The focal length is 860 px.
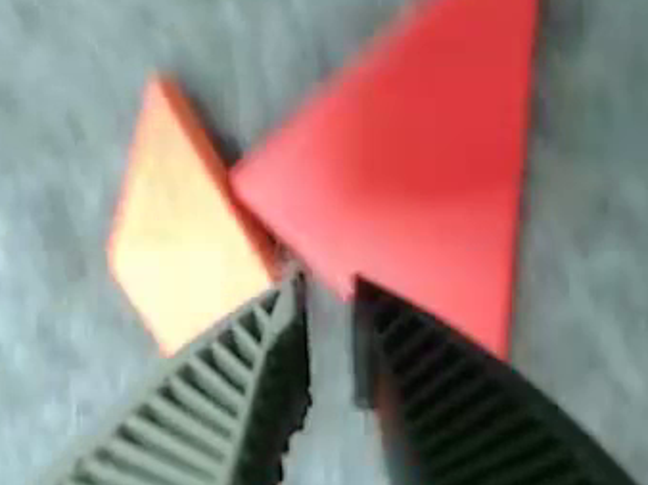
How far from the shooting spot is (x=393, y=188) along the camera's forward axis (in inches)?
5.84

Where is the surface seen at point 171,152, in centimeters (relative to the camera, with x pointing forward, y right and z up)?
(15.1, -2.6, 1.6)

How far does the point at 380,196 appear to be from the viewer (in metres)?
0.149

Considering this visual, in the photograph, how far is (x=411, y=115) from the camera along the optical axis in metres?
0.144

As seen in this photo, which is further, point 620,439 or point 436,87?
point 620,439

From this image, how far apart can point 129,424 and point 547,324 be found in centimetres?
8.8

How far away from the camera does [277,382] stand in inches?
4.31

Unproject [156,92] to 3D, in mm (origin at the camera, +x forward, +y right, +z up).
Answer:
(149, -28, 25)

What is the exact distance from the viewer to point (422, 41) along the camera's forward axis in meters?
0.140

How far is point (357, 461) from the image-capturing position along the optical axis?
0.174m

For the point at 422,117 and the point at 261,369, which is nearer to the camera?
the point at 261,369

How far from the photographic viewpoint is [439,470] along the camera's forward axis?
3.60 inches

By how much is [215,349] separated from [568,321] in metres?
0.077

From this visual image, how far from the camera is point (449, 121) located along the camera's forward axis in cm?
14.3

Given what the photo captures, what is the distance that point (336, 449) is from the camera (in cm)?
17.3

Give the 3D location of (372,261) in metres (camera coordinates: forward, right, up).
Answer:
(0.154, 0.009, -0.003)

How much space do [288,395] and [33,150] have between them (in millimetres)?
75

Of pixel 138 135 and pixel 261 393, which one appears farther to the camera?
pixel 138 135

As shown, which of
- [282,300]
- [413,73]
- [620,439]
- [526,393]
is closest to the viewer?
[526,393]

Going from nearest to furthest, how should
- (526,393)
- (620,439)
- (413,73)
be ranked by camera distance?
(526,393), (413,73), (620,439)

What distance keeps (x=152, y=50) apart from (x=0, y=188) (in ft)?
0.129

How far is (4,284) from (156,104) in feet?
0.161
